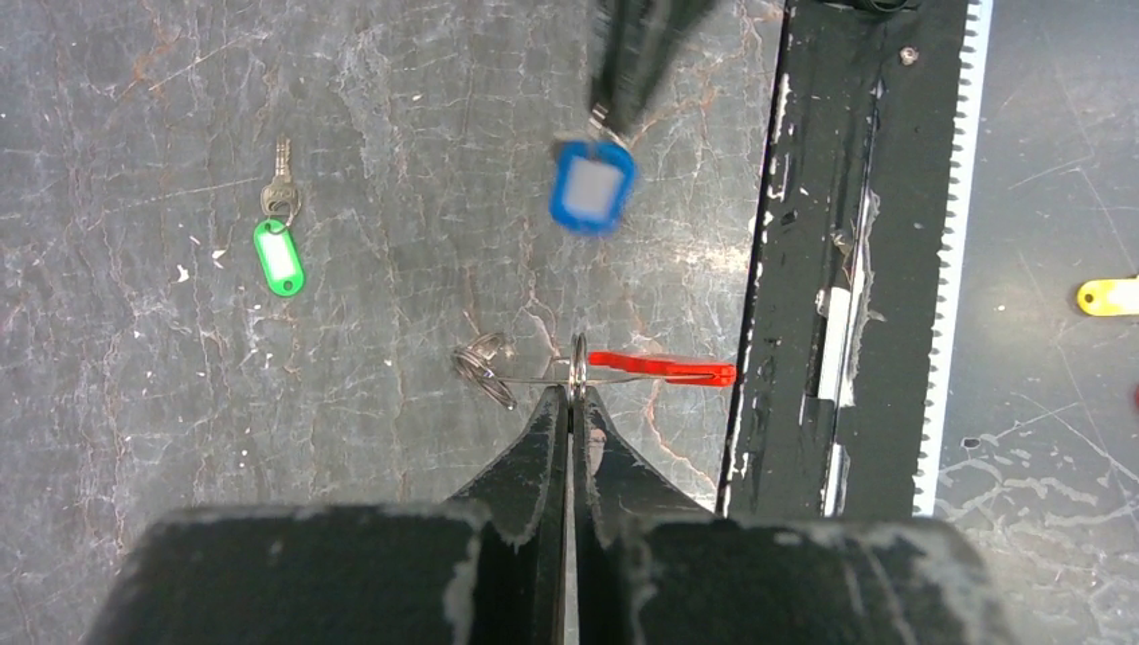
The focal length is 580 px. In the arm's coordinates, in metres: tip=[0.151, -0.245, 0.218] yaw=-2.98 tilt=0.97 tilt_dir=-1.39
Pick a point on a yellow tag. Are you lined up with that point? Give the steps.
Yellow tag: at (1104, 296)
Spot straight below the gripper: (583, 385)
Error right in the picture ≈ 0.321 m
Error up in the picture ≈ 0.050 m
Picture right, in the arm's axes = (cos(yaw), sin(yaw)) = (cos(-2.98), sin(-2.98)) = (-0.987, -0.161)
Picture up, in the arm's axes = (-sin(yaw), cos(yaw)) = (0.161, -0.987)
Move = error right × picture right + error up × picture up = 0.321 × (-0.987, -0.161) + 0.050 × (0.161, -0.987) = (-0.309, -0.101) m
New position = tip + move = (0.151, -0.245) + (-0.309, -0.101) = (-0.158, -0.346) m
Length of the move = √((-0.309)² + (-0.101)²) = 0.325 m
Lined up (within 0.02 m)? 0.325 ≥ 0.02, so no
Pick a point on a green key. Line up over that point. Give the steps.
Green key: at (274, 245)
Spot straight below the gripper: (583, 385)
Error right in the picture ≈ -0.190 m
Error up in the picture ≈ 0.088 m
Picture right, in the arm's axes = (cos(yaw), sin(yaw)) = (cos(-2.98), sin(-2.98)) = (-0.987, -0.161)
Picture up, in the arm's axes = (-sin(yaw), cos(yaw)) = (0.161, -0.987)
Move = error right × picture right + error up × picture up = -0.190 × (-0.987, -0.161) + 0.088 × (0.161, -0.987) = (0.202, -0.056) m
New position = tip + move = (0.151, -0.245) + (0.202, -0.056) = (0.353, -0.301) m
Length of the move = √(0.202² + (-0.056)²) = 0.210 m
Already lined up (within 0.02 m)? 0.210 ≥ 0.02, so no
